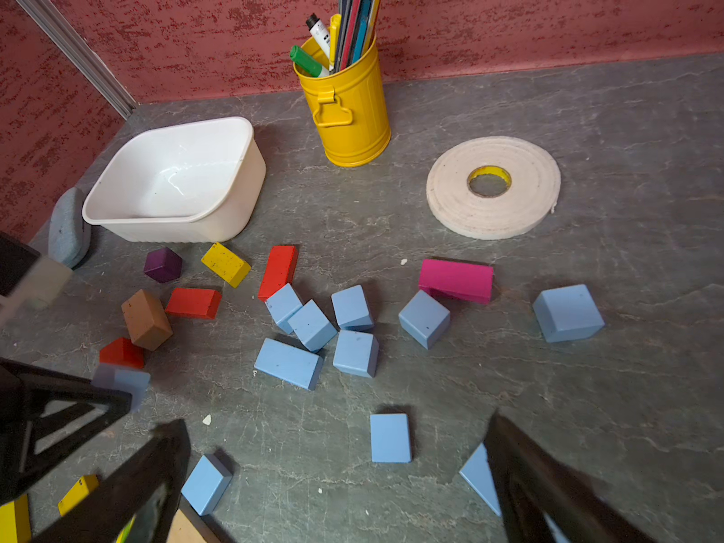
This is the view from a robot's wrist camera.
what is distance of the red wooden cube at [122, 353] to the camera
Roughly is fine. Answer in a sentence.
Answer:
From where the picture was taken, the red wooden cube at [122, 353] is about 12 inches away.
Find the depth of the spot at pixel [289, 259]. Roughly is fine. Answer in a sentence.
Answer:
The picture puts the spot at pixel [289, 259] at a depth of 13 inches.
How much distance separates the camera from the spot at pixel [545, 157]? Roughly is fine. Answer in a sentence.
Answer:
The spot at pixel [545, 157] lies at roughly 13 inches from the camera.
Please report the distance between the lens and the spot at pixel [503, 39]. Roughly is fine. Answer in a sentence.
Answer:
The distance between the lens and the spot at pixel [503, 39] is 16 inches.
whats closer to the camera the spot at pixel [689, 261] or the spot at pixel [571, 48]
Answer in a sentence.
Answer:
Of the spot at pixel [571, 48] and the spot at pixel [689, 261], the one nearer the lens is the spot at pixel [689, 261].
What is the true 3D distance from the spot at pixel [689, 261] to the red wooden cube at [122, 353]? Roughly is fine. Answer in a sentence.
Answer:
The distance from the spot at pixel [689, 261] to the red wooden cube at [122, 353] is 20 inches.
I'd like the distance from the camera to the spot at pixel [529, 201]. Roughly is fine. Answer in a sentence.
Answer:
The camera sees the spot at pixel [529, 201] at a depth of 12 inches.
